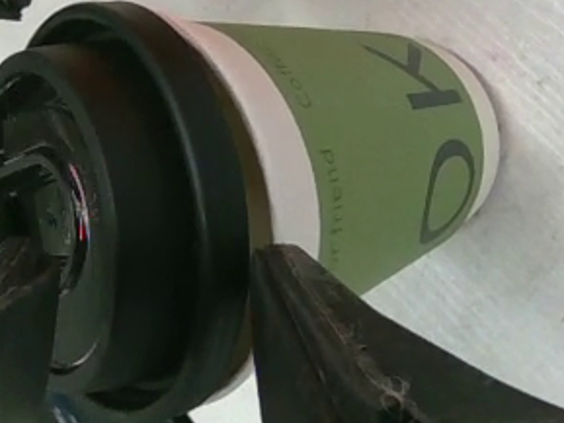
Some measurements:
please estimate depth for the surface at [471, 373]
Measure in mm. No need to be exact.

93 millimetres

camera to the surface at [213, 192] distance pls
Measure in mm. No need to be exact.

143 millimetres

I'd like the distance from the camera to the surface at [406, 51]. Measure in mm. No need to be exact.

220 millimetres

